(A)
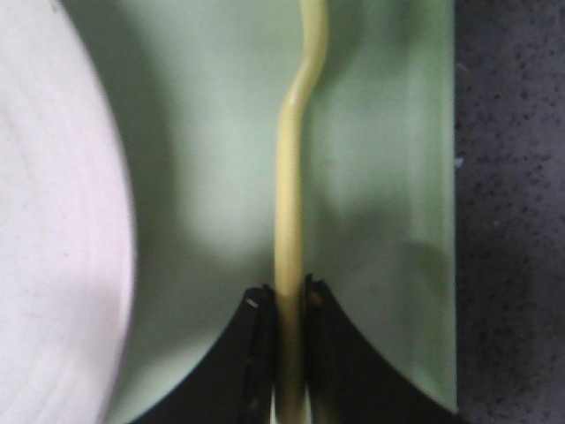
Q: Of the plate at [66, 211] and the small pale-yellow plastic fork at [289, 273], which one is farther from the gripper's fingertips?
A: plate
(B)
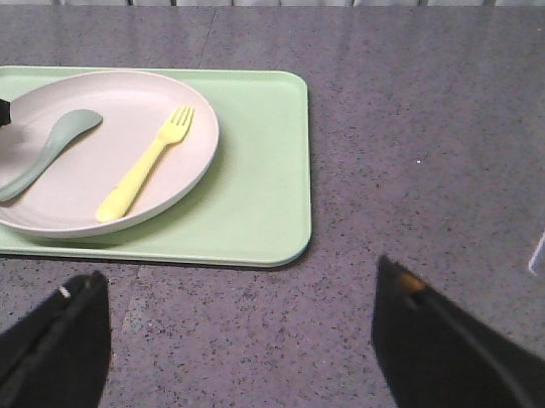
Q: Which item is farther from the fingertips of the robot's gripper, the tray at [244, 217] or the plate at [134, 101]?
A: plate
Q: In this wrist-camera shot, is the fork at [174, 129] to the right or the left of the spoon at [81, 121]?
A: right
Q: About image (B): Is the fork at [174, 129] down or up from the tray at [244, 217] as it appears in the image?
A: up
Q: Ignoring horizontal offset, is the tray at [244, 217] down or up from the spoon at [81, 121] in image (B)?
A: down
